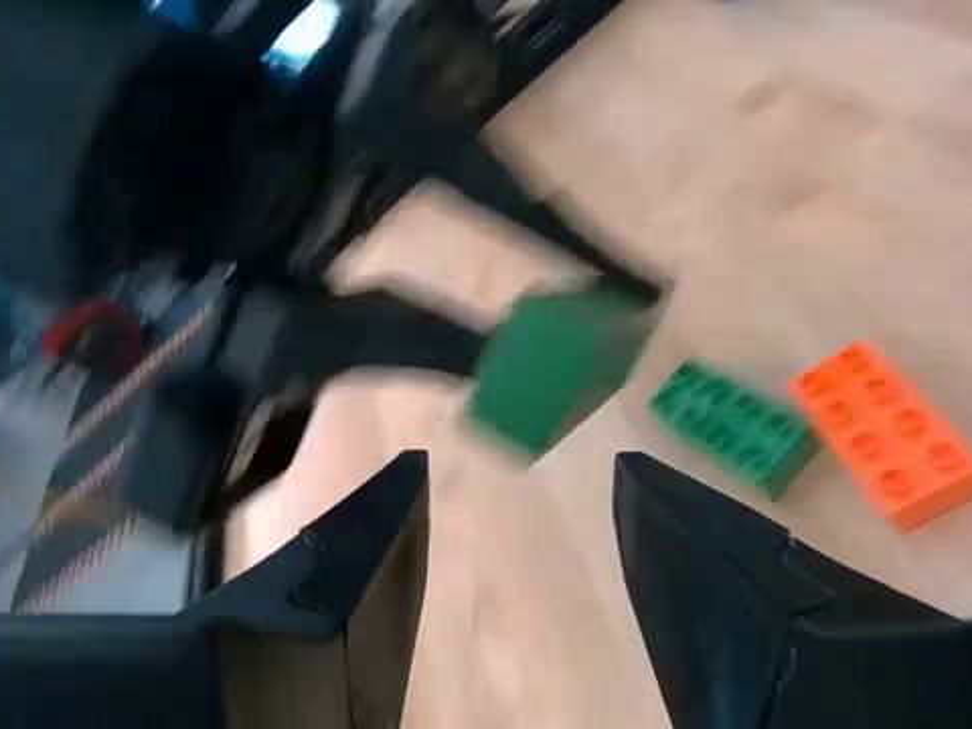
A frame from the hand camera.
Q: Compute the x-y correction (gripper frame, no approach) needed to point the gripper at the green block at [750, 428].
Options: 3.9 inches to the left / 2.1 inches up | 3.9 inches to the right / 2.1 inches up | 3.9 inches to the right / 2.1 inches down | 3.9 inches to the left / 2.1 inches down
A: 3.9 inches to the right / 2.1 inches down
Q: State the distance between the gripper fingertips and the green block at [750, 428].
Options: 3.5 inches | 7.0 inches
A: 7.0 inches
